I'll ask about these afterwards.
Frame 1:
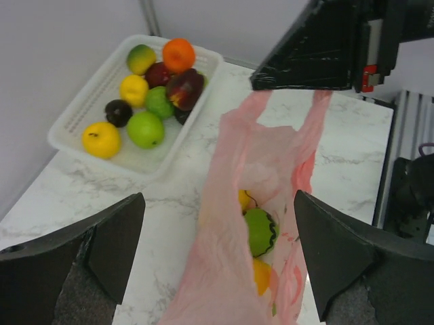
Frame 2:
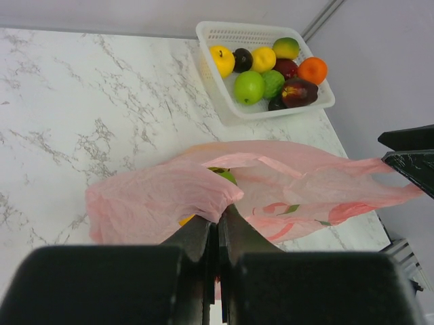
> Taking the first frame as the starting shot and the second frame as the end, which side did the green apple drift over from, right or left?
left
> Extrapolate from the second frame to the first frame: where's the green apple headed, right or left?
left
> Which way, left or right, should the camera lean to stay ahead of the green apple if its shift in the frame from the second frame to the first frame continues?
left
